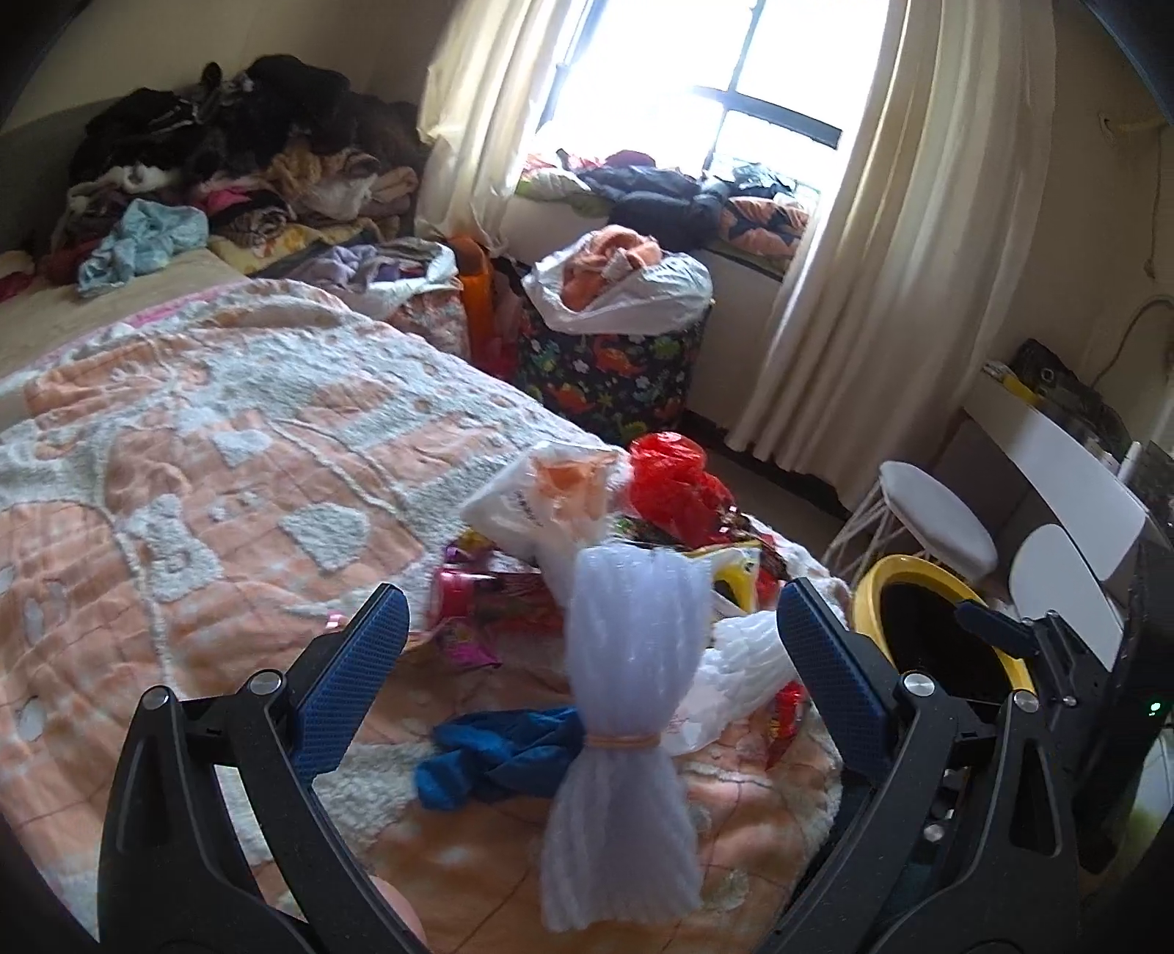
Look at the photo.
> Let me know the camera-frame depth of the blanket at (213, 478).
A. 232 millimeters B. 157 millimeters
A. 232 millimeters
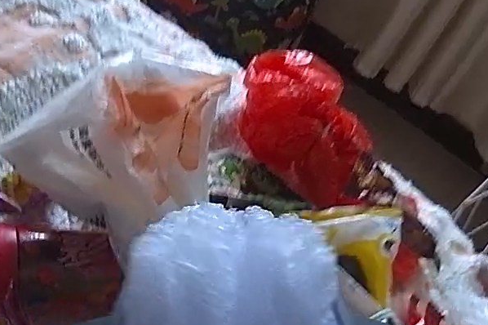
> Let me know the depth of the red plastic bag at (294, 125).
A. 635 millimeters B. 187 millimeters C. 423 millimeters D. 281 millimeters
D. 281 millimeters
